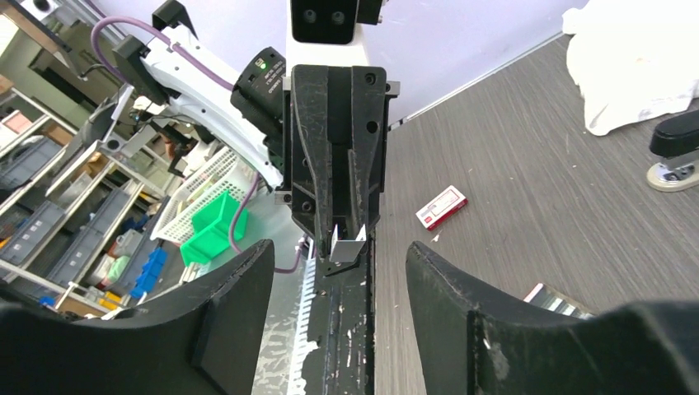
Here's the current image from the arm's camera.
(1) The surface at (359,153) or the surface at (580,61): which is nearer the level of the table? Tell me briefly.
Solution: The one that's lower is the surface at (580,61).
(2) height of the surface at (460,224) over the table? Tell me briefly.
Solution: The surface at (460,224) is 0mm above the table.
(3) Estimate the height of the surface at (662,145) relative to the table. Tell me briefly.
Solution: The surface at (662,145) is 59mm above the table.
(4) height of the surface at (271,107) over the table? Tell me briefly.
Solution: Measured up from the table, the surface at (271,107) is at 289mm.
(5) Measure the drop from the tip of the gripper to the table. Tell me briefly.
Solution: The fingertips are 276mm off the table.
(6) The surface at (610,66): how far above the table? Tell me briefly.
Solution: The surface at (610,66) is 25mm above the table.
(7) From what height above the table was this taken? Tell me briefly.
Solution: The lens's height over the table is 365mm.
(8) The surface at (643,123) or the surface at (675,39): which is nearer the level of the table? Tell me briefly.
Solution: Of the surface at (643,123) and the surface at (675,39), the surface at (643,123) is lower.
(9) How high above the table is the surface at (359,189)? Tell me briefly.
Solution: Relative to the table, the height of the surface at (359,189) is 264mm.
